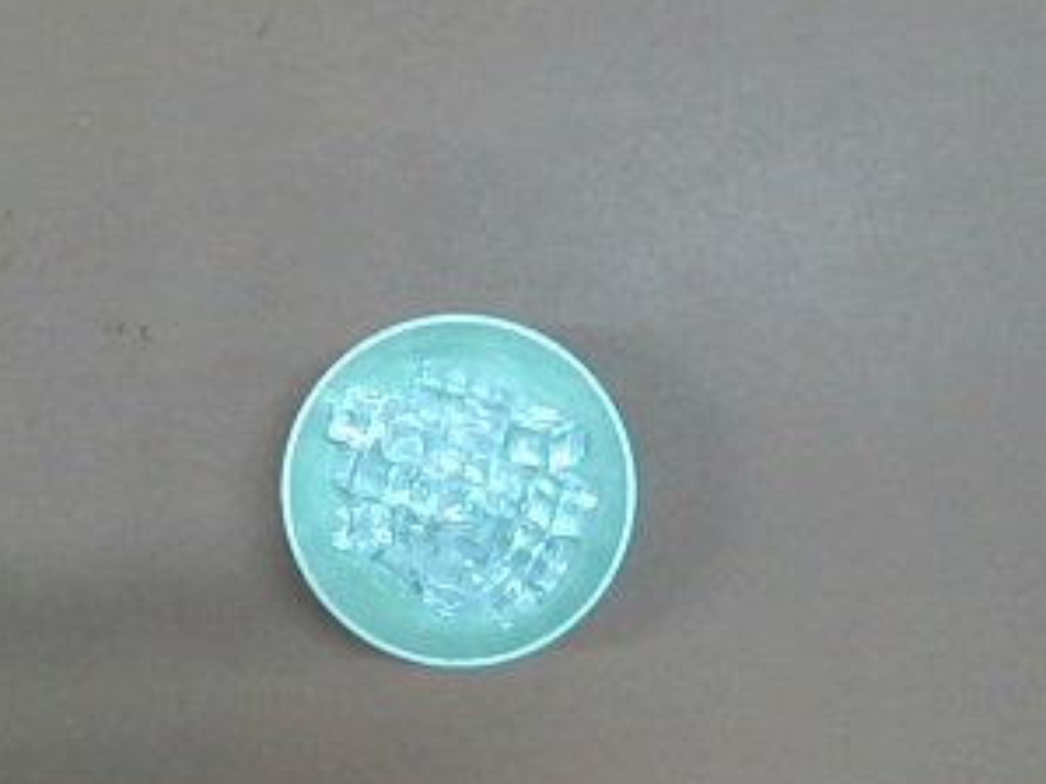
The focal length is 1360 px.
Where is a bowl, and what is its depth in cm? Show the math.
Pixel: (337, 582)
Endpoints: (281, 491), (634, 491)
Size in the image = 634 - 281 = 353 px
Actual size ≈ 13.8 cm
Depth = focal length · actual size / size in the image = 1360 · 13.8 / 353 = 53.2 cm
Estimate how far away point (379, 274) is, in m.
0.553
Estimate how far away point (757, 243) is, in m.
0.556
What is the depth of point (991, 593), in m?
0.579
